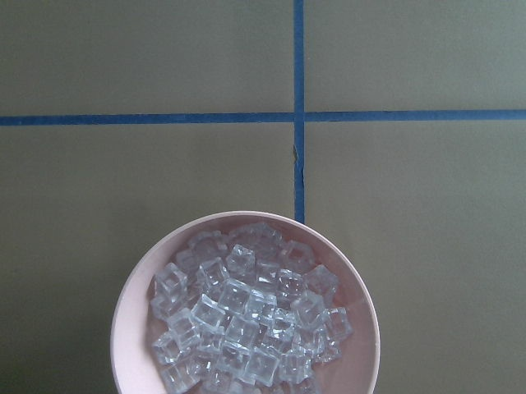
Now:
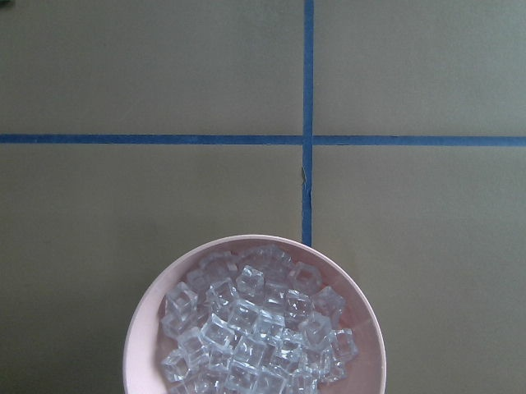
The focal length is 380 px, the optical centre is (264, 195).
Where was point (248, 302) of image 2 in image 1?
[239, 282]
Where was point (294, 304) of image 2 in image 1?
[287, 284]
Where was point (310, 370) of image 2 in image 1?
[303, 350]
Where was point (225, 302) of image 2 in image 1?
[215, 282]
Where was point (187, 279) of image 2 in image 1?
[177, 260]
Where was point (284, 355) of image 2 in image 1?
[276, 335]
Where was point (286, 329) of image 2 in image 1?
[278, 308]
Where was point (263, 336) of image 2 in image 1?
[254, 315]
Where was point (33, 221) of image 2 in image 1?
[19, 205]
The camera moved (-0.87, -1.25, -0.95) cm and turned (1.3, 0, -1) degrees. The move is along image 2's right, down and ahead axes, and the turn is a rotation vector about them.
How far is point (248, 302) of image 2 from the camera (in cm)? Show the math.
Match in image 1: (239, 282)
Lens distortion: small
Without the rotation = (239, 282) rotated by (-1.3, 0, 1) degrees = (237, 291)
Disparity in x = 237 − 248 = -11 px
Pixels from centre = 237 − 264 = -27 px
Depth = (focal length × move right − pixels from centre × move ahead) / disparity = (380 × (-0.87) − (-27) × (-0.95)) / (-11) = (-330.6 − 25.65) / (-11) = -356.25 / (-11) = 32.4 cm
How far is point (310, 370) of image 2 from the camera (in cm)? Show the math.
Match in image 1: (303, 350)
Lens distortion: small
Without the rotation = (303, 350) rotated by (-1.3, 0, 1) degrees = (301, 361)
Disparity in x = 301 − 310 = -9 px, too small to triangulate
Estimated depth ≈ 33.2 cm
